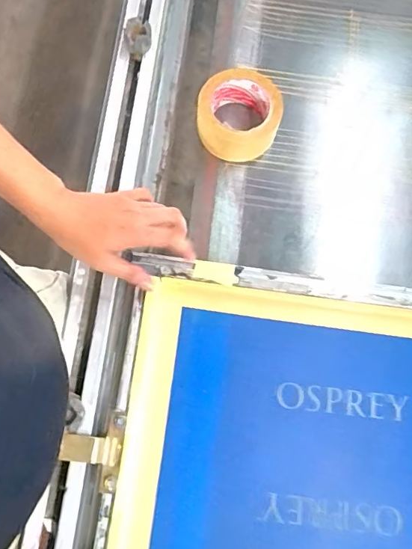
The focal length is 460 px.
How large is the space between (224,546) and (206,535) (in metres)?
0.022

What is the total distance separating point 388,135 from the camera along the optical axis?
25.50 inches

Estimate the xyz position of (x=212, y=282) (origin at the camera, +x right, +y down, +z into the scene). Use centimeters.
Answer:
(0.8, 0.9, 55.1)

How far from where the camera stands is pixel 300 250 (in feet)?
1.945

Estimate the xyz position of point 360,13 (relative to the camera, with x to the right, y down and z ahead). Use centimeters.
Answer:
(22.8, -38.6, 69.6)

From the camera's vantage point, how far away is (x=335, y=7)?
69.8cm

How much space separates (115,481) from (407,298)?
389mm

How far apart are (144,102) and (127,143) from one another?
66 mm

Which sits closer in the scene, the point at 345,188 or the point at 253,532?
the point at 253,532

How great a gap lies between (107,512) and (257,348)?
24.3cm

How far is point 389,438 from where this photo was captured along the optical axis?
52.6cm

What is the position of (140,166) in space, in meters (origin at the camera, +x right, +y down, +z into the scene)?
(-0.086, -0.142, 0.606)

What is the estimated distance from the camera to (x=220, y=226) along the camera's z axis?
1.977ft

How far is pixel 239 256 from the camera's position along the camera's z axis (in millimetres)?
589

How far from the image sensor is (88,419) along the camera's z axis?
1.621ft

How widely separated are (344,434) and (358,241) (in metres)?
0.238

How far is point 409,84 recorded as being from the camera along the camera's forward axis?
2.185 feet

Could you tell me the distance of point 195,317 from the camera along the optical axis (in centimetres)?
56.1

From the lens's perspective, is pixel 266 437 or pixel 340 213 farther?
pixel 340 213

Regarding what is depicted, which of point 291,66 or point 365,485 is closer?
point 365,485

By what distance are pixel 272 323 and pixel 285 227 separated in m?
0.131
